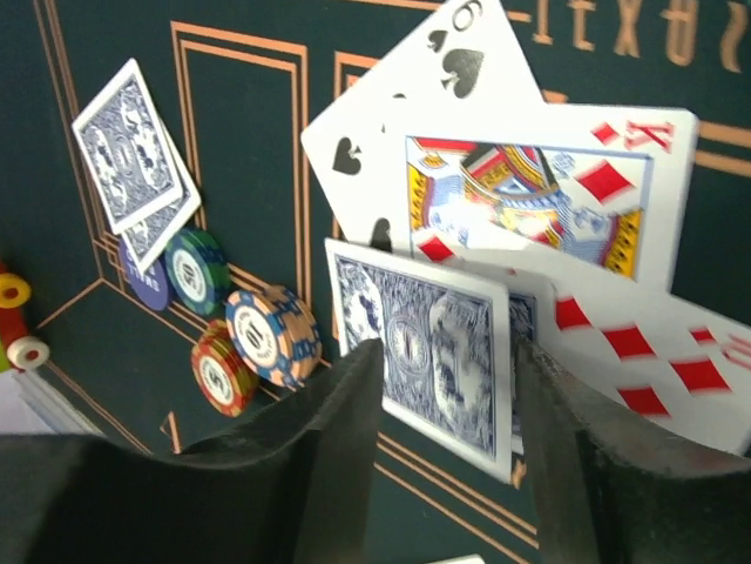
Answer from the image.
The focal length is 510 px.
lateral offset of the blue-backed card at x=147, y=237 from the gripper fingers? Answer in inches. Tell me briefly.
Looks like 6.2 in left.
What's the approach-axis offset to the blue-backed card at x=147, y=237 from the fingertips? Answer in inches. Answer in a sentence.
It's 4.7 in.
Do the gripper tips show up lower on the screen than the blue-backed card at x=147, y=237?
Yes.
